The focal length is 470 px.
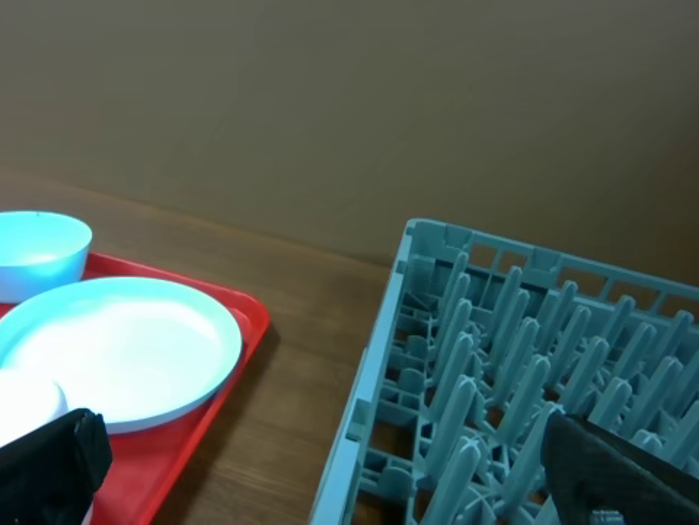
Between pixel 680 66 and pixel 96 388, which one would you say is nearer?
pixel 96 388

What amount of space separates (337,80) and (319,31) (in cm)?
5.8

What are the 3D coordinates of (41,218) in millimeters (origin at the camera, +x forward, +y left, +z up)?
(462, 314, 45)

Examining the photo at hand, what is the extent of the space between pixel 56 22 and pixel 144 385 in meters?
0.520

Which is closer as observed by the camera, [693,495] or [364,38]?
[693,495]

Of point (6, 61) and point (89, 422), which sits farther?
point (6, 61)

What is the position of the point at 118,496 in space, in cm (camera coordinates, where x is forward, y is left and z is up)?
(26.7, 13.4, -13.6)

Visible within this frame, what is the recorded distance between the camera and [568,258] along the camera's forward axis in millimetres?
497

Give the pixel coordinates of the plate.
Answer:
[114,350]

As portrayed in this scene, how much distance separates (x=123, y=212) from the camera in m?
0.624

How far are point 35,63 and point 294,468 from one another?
0.638 m

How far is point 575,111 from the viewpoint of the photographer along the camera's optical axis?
0.531 metres

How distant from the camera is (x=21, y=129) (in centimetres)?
65.6

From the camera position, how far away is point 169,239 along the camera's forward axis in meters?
0.580

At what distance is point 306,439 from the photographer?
340mm

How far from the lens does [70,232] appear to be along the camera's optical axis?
18.23 inches

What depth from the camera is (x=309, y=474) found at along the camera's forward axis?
1.029 ft

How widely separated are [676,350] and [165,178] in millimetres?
618
